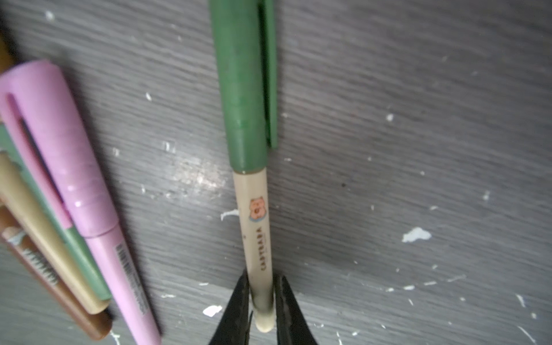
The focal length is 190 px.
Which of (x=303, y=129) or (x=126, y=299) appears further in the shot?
(x=126, y=299)

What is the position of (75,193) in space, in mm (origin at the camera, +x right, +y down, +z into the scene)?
(-71, 7, 71)

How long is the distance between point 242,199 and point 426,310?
0.107m

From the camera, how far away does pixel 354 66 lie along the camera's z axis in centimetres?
6.1

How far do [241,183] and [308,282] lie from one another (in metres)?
0.061

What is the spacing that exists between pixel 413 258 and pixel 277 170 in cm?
7.2

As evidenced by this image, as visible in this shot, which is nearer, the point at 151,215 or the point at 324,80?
the point at 324,80

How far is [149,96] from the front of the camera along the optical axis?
0.068 m

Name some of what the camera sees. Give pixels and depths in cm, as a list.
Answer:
- capped pens (69, 167): 6.9 cm
- bench (388, 149): 7.0 cm
- green-capped pen (254, 233): 7.1 cm

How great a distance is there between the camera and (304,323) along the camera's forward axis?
0.066m

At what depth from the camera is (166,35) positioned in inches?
2.42

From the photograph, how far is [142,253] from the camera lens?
0.094m

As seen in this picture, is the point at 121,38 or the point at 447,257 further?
the point at 447,257

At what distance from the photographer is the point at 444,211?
77 mm

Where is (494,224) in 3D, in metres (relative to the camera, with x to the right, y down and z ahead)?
(0.091, 0.019, 0.077)

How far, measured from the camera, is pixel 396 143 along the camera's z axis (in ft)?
0.225

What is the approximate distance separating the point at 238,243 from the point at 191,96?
6.0 centimetres

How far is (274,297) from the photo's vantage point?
0.093 m
